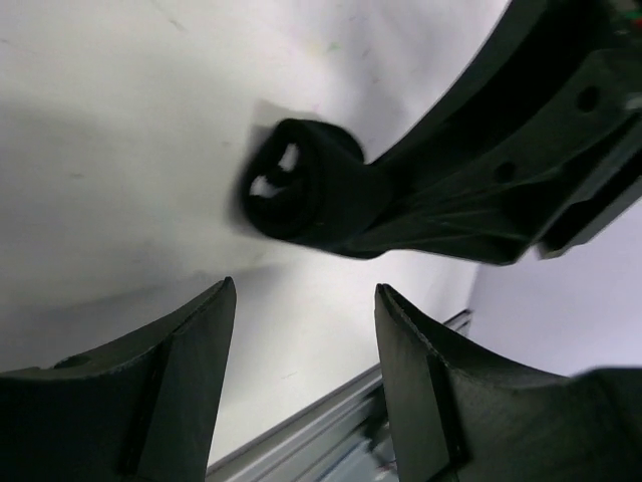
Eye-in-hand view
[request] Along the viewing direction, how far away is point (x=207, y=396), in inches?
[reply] Looks like 4.5 inches.
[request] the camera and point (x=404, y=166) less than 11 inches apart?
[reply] yes
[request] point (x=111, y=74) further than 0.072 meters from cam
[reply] yes
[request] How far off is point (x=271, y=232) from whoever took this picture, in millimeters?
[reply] I'd say 147 millimeters.
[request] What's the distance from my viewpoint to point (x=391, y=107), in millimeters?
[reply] It's about 252 millimeters away.
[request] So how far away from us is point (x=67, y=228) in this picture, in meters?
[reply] Its depth is about 0.111 meters.
